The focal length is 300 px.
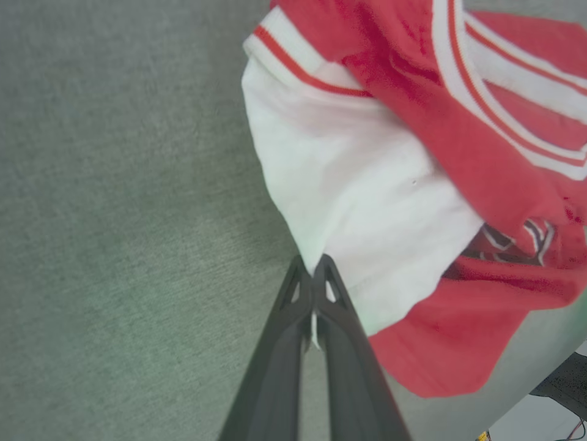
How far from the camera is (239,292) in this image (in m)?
0.179

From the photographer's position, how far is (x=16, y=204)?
142 mm

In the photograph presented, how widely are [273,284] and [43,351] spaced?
117 millimetres

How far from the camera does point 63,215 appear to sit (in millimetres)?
148

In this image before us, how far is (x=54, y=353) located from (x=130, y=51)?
0.505 ft

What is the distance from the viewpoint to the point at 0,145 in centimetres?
13.8

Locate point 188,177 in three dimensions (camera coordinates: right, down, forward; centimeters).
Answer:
(-5.6, -2.3, 16.4)

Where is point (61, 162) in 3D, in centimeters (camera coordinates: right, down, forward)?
(-10.9, -2.7, 14.6)

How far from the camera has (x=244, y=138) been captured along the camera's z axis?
6.76 inches

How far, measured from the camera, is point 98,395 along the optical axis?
0.534 feet

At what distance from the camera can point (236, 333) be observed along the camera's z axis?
182 millimetres

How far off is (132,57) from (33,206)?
0.085 metres

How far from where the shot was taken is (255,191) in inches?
6.93

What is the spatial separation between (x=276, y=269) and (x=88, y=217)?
100mm

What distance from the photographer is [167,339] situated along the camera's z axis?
0.170 metres

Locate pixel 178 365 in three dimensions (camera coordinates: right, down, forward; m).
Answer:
(-0.064, 0.081, 0.173)

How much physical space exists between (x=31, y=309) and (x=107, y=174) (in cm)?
7.3

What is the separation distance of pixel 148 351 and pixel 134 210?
0.249ft
